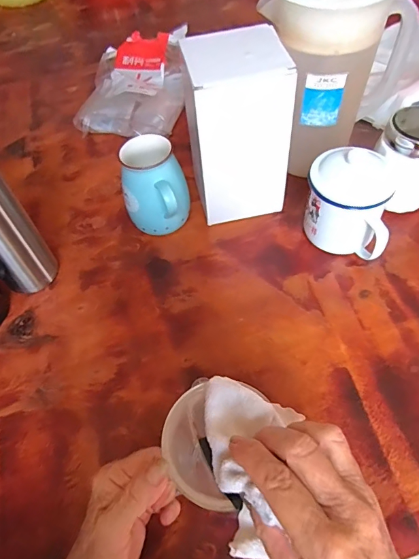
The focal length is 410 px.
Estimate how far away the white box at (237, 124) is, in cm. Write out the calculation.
Edge pixels: (236, 28), (260, 216)
Real size ≈ 23.3 cm
Size in the image = √((260 - 236)² + (216 - 28)²) = 190 px
Depth = focal length × real size / size in the image = 410 × 23.3 / 190 = 50.3 cm
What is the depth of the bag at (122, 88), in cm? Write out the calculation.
Edge pixels: (78, 110), (182, 110)
Real size ≈ 18.3 cm
Size in the image = 182 - 78 = 104 px
Depth = focal length × real size / size in the image = 410 × 18.3 / 104 = 72.1 cm
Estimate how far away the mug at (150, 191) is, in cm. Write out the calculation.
Edge pixels: (142, 134), (165, 235)
Real size ≈ 13.2 cm
Size in the image = √((165 - 142)² + (235 - 134)²) = 104 px
Depth = focal length × real size / size in the image = 410 × 13.2 / 104 = 52.0 cm
